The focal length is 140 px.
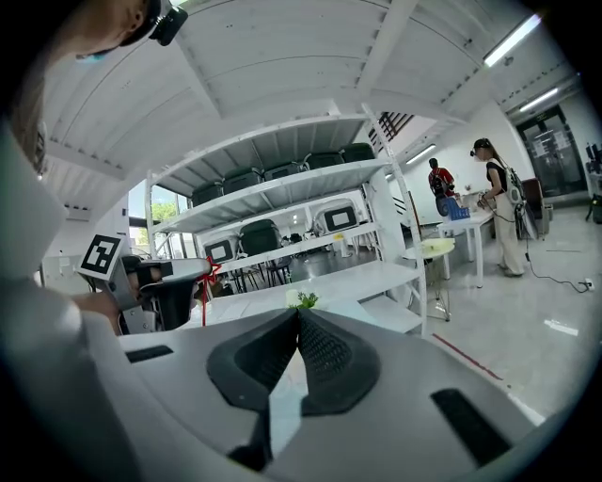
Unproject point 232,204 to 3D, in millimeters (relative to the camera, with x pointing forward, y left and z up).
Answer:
(1023, 531, 256)

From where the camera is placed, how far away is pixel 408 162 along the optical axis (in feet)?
12.66

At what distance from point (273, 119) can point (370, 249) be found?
346.9cm

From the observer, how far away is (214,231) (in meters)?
1.46

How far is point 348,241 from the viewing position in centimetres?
399.3

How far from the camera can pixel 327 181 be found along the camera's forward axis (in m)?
1.08

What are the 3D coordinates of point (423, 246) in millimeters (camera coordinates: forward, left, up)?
(1088, -1145, -79)

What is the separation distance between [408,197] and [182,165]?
1752mm

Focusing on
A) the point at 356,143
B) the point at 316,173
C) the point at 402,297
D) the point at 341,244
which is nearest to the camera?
the point at 316,173

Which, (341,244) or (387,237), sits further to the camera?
(341,244)

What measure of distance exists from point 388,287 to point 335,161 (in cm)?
100.0

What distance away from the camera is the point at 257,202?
1147 mm

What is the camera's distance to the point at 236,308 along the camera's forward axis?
1.00 meters

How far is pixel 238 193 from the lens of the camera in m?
0.84

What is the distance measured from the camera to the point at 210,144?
59.76 inches

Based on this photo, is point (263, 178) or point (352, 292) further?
point (263, 178)

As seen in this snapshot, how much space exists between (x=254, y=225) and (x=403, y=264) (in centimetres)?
134.5

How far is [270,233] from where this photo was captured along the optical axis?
1.05 metres

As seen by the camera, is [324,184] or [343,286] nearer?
[343,286]

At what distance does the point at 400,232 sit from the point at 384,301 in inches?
29.81

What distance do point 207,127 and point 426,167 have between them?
5467 mm

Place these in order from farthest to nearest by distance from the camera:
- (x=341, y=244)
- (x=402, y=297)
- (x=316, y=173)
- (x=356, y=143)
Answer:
(x=341, y=244) → (x=402, y=297) → (x=356, y=143) → (x=316, y=173)

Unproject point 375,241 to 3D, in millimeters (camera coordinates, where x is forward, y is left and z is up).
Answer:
(1473, -827, -41)
